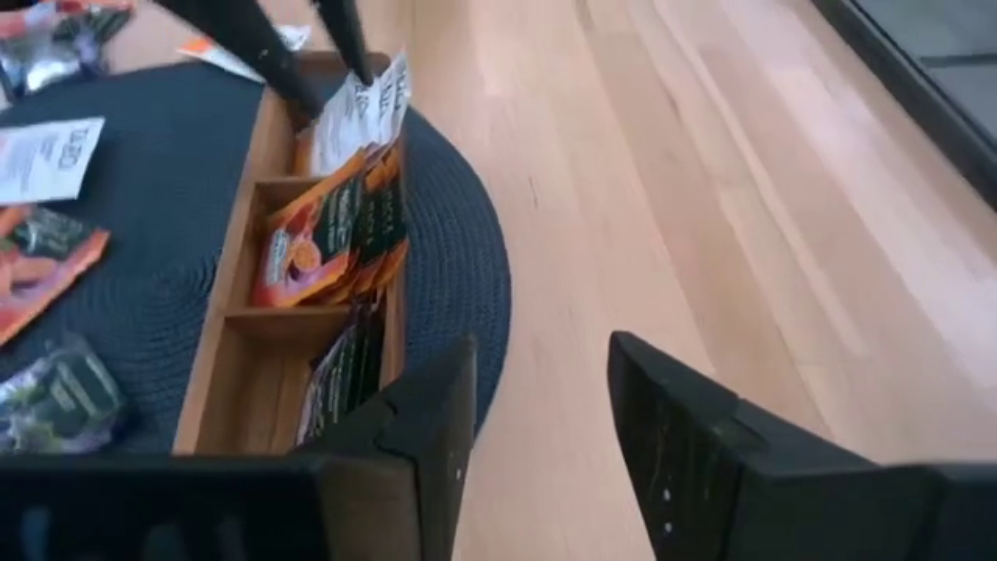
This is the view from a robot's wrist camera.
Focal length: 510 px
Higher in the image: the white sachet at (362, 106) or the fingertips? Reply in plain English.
In the image, the white sachet at (362, 106) appears higher than the fingertips.
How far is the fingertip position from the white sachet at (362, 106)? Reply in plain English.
Around 0.21 meters to the white sachet at (362, 106).
